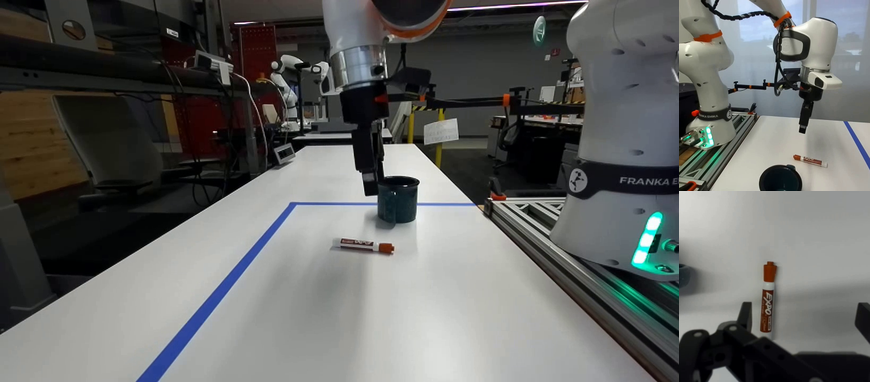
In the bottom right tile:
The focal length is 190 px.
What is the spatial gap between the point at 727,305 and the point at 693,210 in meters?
0.14

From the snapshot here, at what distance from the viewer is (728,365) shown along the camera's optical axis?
0.12 m

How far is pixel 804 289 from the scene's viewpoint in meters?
0.30

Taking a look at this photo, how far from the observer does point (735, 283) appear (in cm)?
28.4

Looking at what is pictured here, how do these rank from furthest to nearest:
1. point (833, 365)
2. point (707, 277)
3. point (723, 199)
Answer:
1. point (707, 277)
2. point (723, 199)
3. point (833, 365)

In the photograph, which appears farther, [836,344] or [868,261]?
[836,344]

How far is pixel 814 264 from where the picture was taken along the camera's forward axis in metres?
0.29

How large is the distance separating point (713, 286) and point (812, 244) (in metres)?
0.16

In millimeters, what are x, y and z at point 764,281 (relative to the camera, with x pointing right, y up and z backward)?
(-15, 8, -283)

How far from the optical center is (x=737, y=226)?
0.873 feet

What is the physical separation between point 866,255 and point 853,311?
8.7 cm

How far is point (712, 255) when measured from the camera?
27.2 centimetres

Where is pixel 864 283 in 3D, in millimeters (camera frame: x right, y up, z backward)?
(136, 5, -302)

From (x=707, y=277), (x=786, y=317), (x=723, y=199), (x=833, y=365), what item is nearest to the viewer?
(x=833, y=365)

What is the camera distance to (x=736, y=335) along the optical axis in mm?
108

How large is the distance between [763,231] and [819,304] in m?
0.14

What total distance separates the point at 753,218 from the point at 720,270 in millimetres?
87

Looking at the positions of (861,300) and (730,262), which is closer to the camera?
(730,262)

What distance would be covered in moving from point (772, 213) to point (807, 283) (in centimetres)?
11.3

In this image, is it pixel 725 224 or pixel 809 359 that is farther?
pixel 725 224

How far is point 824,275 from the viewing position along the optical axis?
11.55 inches

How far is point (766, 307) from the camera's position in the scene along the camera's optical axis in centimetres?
28.4

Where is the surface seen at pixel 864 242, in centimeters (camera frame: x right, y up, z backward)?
(12.9, 6.3, -28.8)
